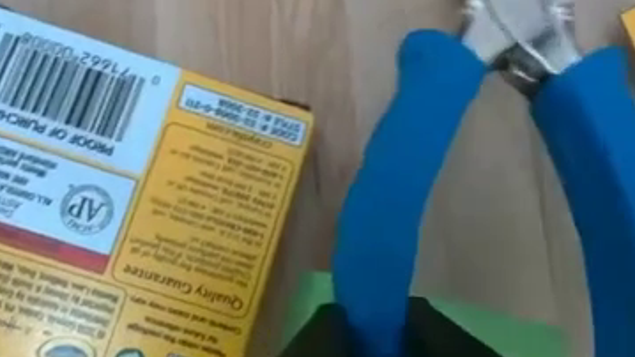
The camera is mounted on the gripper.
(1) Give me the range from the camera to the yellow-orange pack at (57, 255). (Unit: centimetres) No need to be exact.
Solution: Close to 11 cm.
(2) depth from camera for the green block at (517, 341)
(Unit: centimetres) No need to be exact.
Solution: The green block at (517, 341) sits about 12 cm away.
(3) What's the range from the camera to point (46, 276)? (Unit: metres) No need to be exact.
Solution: Close to 0.11 m.
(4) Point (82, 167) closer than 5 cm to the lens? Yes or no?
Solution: no
